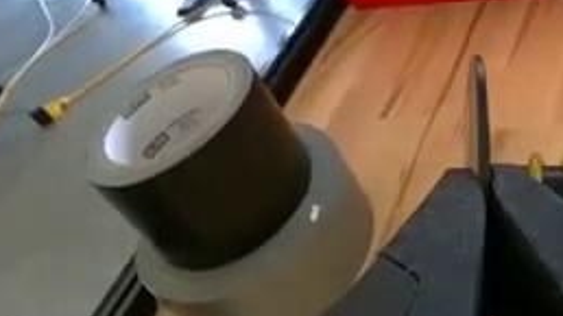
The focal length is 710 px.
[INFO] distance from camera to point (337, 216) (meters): 0.42
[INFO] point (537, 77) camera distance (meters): 0.47
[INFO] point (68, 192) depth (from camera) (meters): 2.40
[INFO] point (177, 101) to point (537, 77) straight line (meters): 0.24
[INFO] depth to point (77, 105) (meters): 2.89
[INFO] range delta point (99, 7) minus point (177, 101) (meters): 3.23
